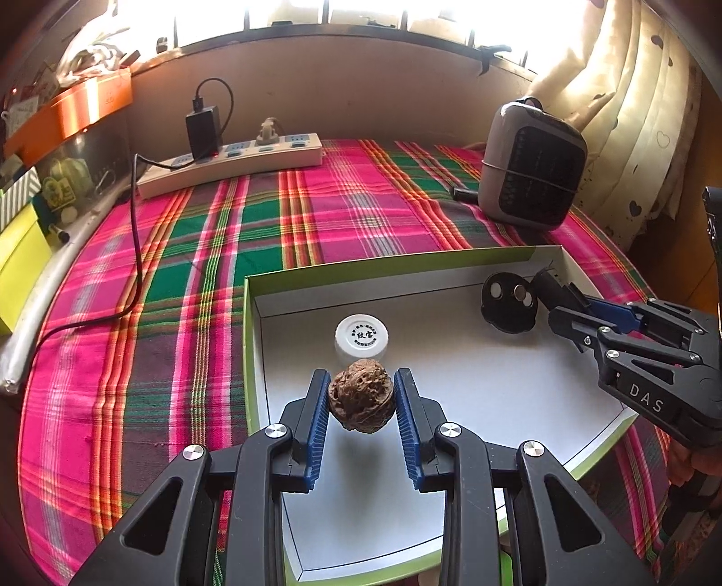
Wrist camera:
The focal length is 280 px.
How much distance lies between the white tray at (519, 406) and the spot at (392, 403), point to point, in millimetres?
About 88 mm
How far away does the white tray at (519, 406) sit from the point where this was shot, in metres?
About 0.136 m
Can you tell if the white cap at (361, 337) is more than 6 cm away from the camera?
Yes
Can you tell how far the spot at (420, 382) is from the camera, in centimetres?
About 14.3 cm
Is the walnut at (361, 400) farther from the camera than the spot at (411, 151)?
No
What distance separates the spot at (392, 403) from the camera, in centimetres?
About 10.5 cm
